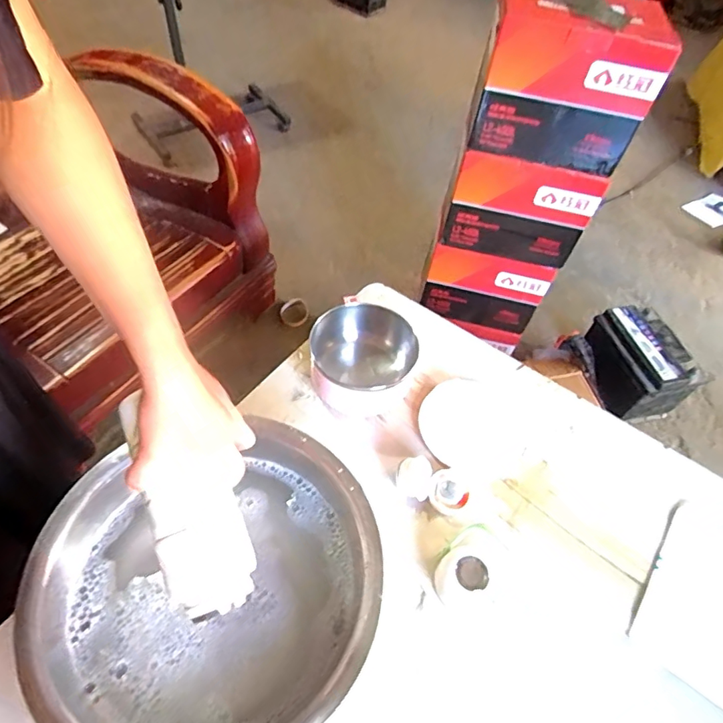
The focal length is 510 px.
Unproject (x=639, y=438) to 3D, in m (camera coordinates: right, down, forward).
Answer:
(0.390, 0.107, 0.719)

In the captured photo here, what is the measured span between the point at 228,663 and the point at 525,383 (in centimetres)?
52.9

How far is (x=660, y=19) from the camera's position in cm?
73.8

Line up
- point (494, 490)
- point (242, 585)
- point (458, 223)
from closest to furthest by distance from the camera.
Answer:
point (242, 585), point (494, 490), point (458, 223)

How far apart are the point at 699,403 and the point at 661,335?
0.880ft

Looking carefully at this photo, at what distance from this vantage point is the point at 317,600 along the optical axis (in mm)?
515

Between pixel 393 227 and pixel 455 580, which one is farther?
pixel 393 227

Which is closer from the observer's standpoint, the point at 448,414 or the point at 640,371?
the point at 448,414

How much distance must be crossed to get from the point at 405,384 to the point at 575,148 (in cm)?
48.5

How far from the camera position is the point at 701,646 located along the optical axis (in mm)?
560

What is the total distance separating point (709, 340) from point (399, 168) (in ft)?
3.773

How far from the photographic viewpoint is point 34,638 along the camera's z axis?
1.442 feet

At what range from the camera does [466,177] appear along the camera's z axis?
903 mm

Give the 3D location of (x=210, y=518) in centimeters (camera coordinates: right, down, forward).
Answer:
(-13.2, 13.6, 44.6)

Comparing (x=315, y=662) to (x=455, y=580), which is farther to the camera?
(x=455, y=580)

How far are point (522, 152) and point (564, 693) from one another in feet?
2.624

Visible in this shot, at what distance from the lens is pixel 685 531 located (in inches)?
25.19

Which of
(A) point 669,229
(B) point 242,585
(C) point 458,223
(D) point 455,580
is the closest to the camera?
(B) point 242,585

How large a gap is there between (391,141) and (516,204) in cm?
133.1

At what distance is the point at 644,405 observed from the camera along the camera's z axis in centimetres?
118.4

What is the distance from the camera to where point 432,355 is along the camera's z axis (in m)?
0.784

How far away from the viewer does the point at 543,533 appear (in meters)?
0.628

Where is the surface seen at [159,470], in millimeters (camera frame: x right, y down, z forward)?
(-165, 89, 419)
